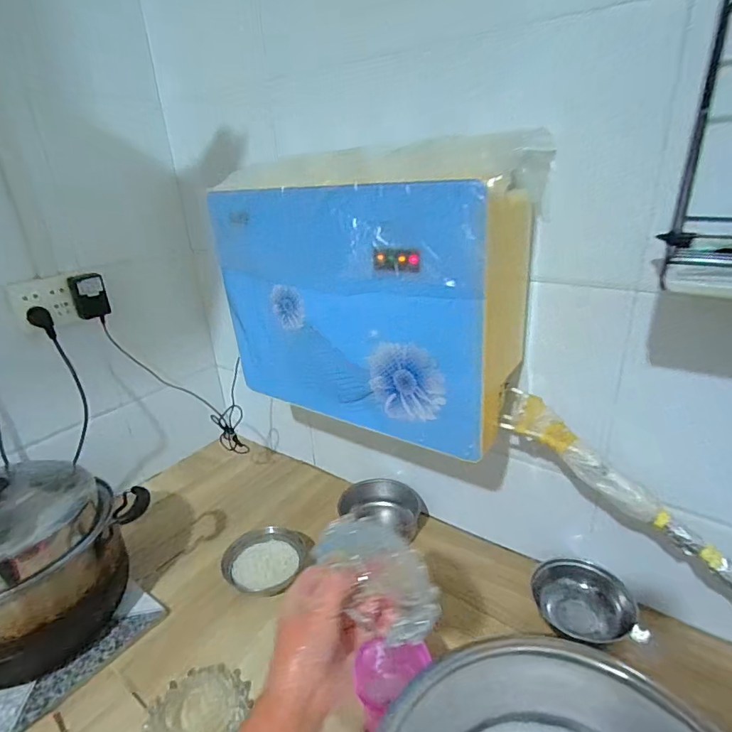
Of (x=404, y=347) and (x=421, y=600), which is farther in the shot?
(x=404, y=347)

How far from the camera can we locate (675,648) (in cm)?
63.4

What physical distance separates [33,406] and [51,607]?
1.307 feet

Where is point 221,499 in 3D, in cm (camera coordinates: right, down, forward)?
(-31.7, 29.4, 99.9)

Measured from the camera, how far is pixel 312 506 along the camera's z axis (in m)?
0.95

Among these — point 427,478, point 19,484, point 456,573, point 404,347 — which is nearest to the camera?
point 404,347

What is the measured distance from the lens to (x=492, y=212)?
1.543 ft

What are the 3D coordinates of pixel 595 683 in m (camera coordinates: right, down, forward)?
(0.263, 0.364, 0.523)

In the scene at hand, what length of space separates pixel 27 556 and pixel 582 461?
29.40 inches

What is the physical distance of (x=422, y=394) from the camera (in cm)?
60.6

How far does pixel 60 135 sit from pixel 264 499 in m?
0.79

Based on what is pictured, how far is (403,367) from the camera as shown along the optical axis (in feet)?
1.99

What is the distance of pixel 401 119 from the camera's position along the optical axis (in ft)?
2.31

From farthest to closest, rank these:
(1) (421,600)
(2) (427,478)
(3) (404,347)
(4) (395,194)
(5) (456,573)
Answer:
(2) (427,478) → (5) (456,573) → (3) (404,347) → (4) (395,194) → (1) (421,600)

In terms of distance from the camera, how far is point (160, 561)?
83.1 cm

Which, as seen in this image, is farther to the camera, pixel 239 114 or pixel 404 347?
pixel 239 114

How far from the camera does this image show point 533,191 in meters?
0.57

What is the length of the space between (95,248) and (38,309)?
0.18 metres

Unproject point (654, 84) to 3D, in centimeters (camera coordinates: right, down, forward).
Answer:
(31.1, -30.3, 49.0)

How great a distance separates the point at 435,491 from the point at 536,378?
0.35 metres

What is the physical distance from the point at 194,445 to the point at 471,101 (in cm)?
96.3

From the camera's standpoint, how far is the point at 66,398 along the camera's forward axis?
0.89 m

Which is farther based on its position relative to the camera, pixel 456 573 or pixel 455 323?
pixel 456 573
